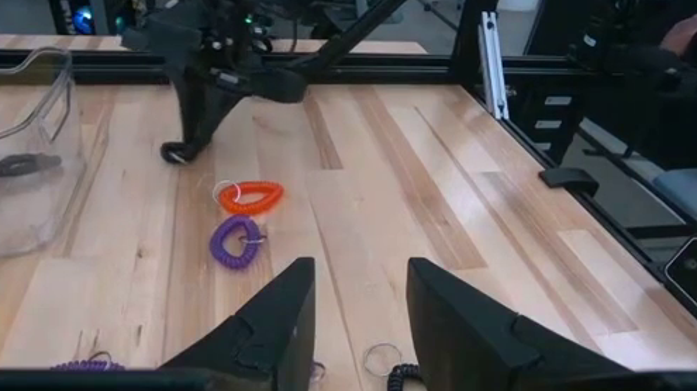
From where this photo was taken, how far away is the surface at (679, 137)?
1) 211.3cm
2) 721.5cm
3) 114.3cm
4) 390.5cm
1

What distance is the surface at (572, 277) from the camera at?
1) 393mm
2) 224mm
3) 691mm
1

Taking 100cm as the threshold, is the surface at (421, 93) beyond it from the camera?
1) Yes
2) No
2

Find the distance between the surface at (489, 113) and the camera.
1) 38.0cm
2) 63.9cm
2

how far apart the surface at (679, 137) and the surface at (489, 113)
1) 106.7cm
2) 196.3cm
2

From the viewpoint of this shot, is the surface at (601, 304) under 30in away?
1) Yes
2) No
1

